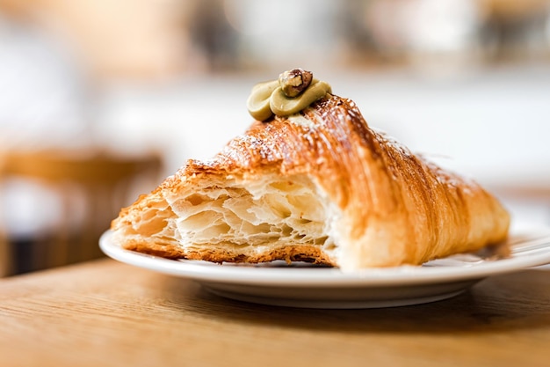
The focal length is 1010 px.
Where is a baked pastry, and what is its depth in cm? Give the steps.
Position in the image: (312, 193)
Endpoints: (122, 210), (505, 210)
Size in pixels = 505 - 122 = 383 px
True size ≈ 13.5 cm
Distance from the camera = focal length × true size / size in pixels = 1010 × 13.5 / 383 = 35.6 cm
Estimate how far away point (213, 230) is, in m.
0.36
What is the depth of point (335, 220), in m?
0.34
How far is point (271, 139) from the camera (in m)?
0.36
